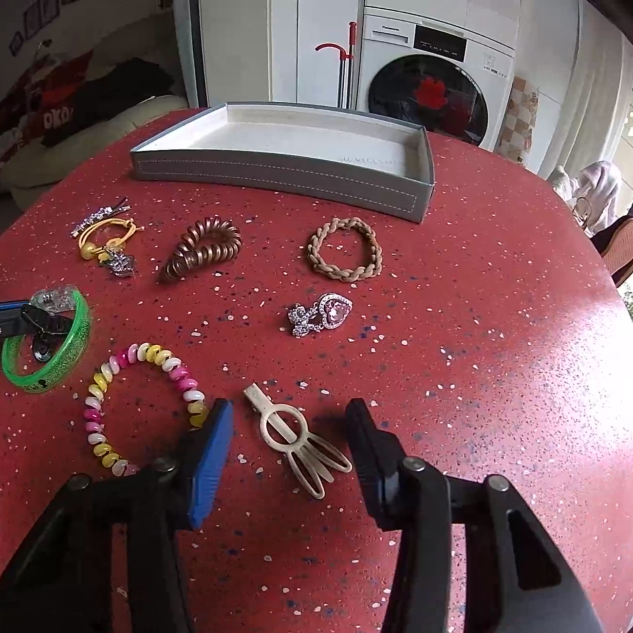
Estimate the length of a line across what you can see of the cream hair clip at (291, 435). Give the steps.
Actual size ≈ 1.7 cm
Endpoints: (275, 450), (307, 422)
Apparent size = √((307 − 275)² + (450 − 422)²) = 43 px
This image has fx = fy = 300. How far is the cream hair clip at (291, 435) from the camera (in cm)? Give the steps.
Distance from the camera = focal length × actual size / apparent size = 300 × 1.7 / 43 = 11.9 cm
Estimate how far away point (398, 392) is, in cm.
13.4
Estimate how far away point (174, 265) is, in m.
0.154
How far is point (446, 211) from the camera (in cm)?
22.9
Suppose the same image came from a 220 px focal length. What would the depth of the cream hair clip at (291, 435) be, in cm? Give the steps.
Distance from the camera = focal length × actual size / apparent size = 220 × 1.7 / 43 = 8.7 cm
